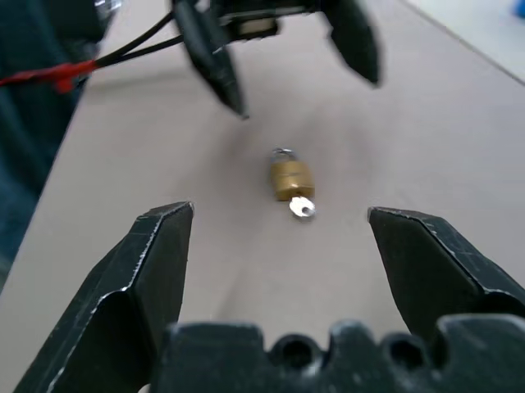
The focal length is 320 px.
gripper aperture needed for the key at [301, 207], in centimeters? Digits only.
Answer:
1.4
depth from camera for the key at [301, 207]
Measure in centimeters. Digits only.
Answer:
18.3
